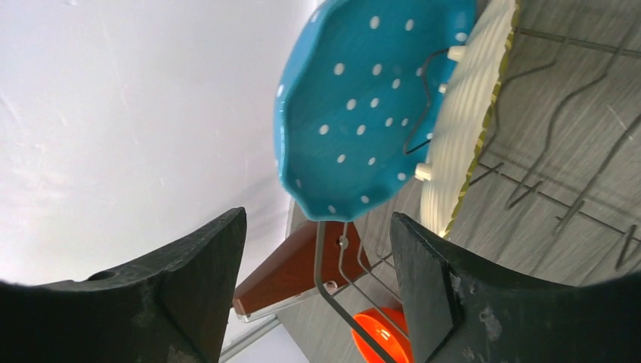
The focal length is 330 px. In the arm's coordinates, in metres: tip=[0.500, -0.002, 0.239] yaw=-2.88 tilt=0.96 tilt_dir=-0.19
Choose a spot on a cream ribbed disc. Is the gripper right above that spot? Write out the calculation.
Cream ribbed disc: pixel (461, 128)
Spot straight below the gripper: (421, 172)
Gap right in the picture ~ 0.023 m
Gap up in the picture ~ 0.034 m
Picture right, in the arm's axes = (cos(yaw), sin(yaw)) = (cos(-2.88), sin(-2.88)) = (-0.966, -0.259)
Picture up, in the arm's axes = (-sin(yaw), cos(yaw)) = (0.259, -0.966)
Move = gap right * picture right + gap up * picture up = 0.023 * (-0.966, -0.259) + 0.034 * (0.259, -0.966) = (-0.013, -0.039) m
New position = tip + move = (0.500, -0.002) + (-0.013, -0.039) = (0.487, -0.041) m
Distance to move = sqrt((-0.013)**2 + (-0.039)**2) = 0.041 m
Lined up (within 0.02 m)? 0.041 >= 0.02, so no
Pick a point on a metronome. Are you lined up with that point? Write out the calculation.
Metronome: pixel (291, 275)
Spot straight below the gripper: (421, 172)
Gap right in the picture ~ -0.187 m
Gap up in the picture ~ -0.245 m
Picture right, in the arm's axes = (cos(yaw), sin(yaw)) = (cos(-2.88), sin(-2.88)) = (-0.966, -0.259)
Picture up, in the arm's axes = (-sin(yaw), cos(yaw)) = (0.259, -0.966)
Move = gap right * picture right + gap up * picture up = -0.187 * (-0.966, -0.259) + (-0.245) * (0.259, -0.966) = (0.117, 0.285) m
New position = tip + move = (0.500, -0.002) + (0.117, 0.285) = (0.617, 0.283) m
Distance to move = sqrt(0.117**2 + 0.285**2) = 0.308 m
Lined up (within 0.02 m)? 0.308 >= 0.02, so no
